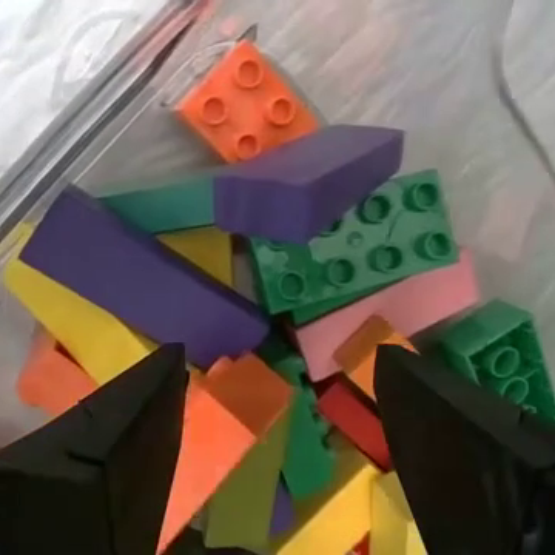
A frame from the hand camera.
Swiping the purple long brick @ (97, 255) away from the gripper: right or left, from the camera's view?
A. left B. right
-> A
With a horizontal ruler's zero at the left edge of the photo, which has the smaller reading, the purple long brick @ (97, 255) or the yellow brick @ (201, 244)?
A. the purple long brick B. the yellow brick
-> A
